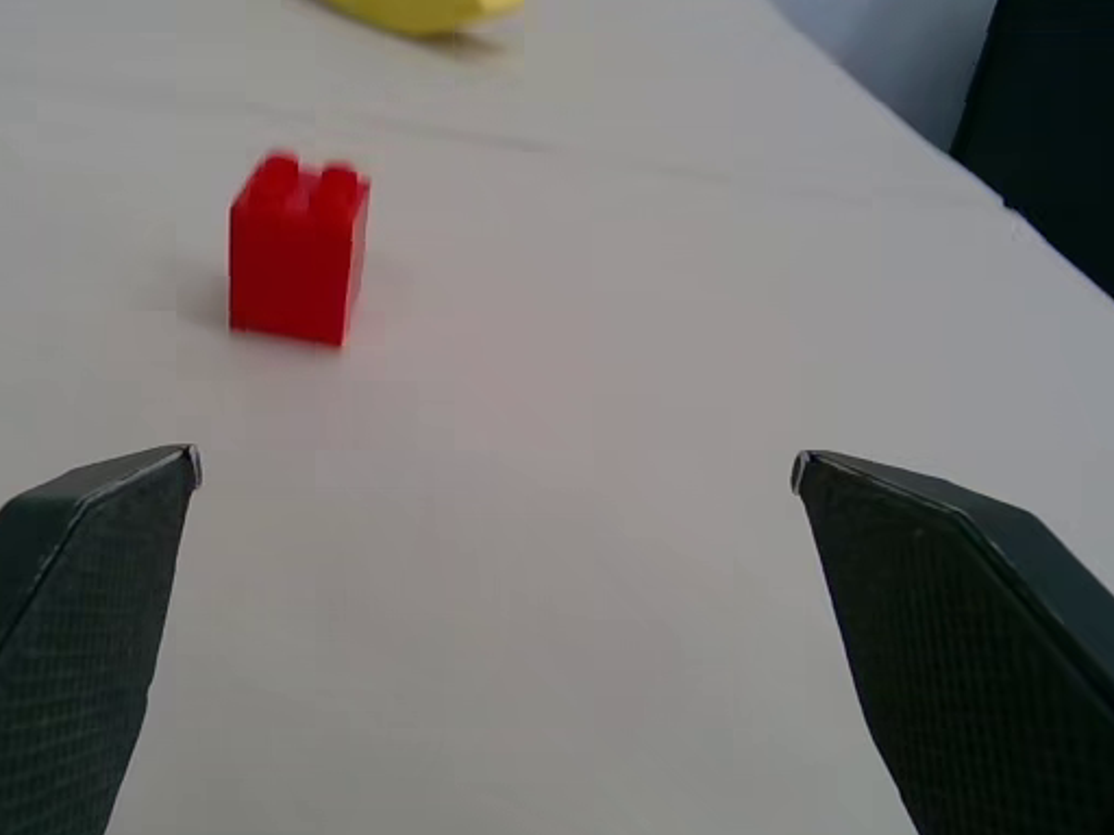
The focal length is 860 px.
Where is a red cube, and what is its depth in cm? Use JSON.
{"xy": [299, 251], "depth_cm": 22.0}
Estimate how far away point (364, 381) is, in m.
0.22
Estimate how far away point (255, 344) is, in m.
0.23
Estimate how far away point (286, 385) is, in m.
0.21
